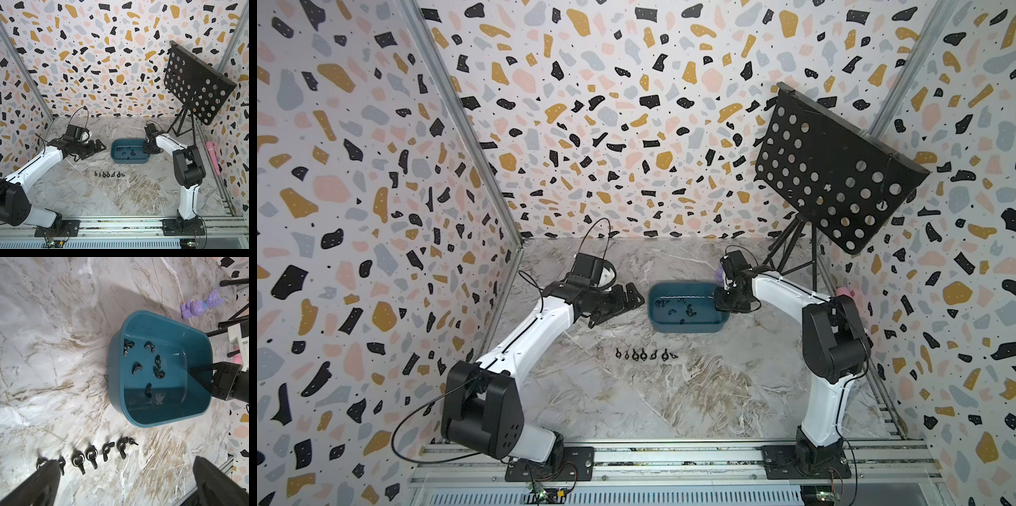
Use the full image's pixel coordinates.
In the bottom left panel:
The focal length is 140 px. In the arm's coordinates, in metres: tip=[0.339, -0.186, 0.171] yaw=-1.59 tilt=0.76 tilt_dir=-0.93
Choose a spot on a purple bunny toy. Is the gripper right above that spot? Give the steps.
Purple bunny toy: pixel (199, 305)
Spot straight below the gripper: (67, 418)
Gap right in the picture ≈ 0.286 m
Gap up in the picture ≈ 0.221 m
Picture right, in the arm's axes = (cos(yaw), sin(yaw)) = (cos(-1.59), sin(-1.59)) = (-0.019, -1.000)
Picture up, in the arm's axes = (-sin(yaw), cos(yaw)) = (1.000, -0.019)
Move = gap right × picture right + gap up × picture up = 0.286 × (-0.019, -1.000) + 0.221 × (1.000, -0.019) = (0.216, -0.290) m
New position = tip + move = (0.339, -0.186) + (0.216, -0.290) = (0.555, -0.476) m
Distance to move = √(0.216² + (-0.290)²) = 0.362 m
Lined up (within 0.02 m)? 0.362 ≥ 0.02, so no
